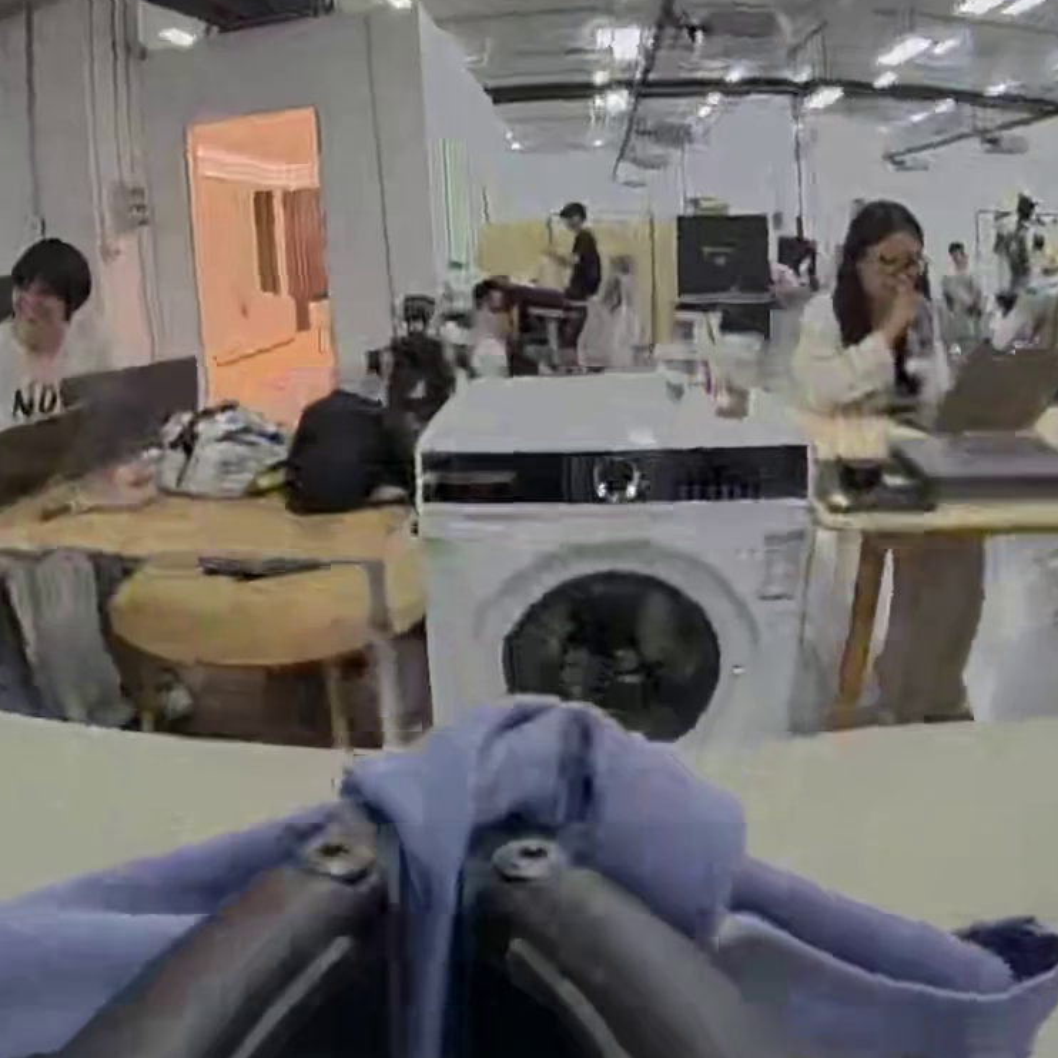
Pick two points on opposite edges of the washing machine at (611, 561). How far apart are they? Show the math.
Real span ≈ 59.3 cm
Edges: (422, 561), (810, 561)
Apparent span = 810 − 422 = 388 px
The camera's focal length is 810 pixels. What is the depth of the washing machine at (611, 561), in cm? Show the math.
Depth = focal length × real span / apparent span = 810 × 59.3 / 388 = 123.8 cm
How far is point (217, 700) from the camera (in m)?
2.108
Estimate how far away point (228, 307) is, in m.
6.355
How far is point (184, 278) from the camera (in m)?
6.218
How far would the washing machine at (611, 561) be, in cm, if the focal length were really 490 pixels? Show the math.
Depth = focal length × real span / apparent span = 490 × 59.3 / 388 = 74.9 cm
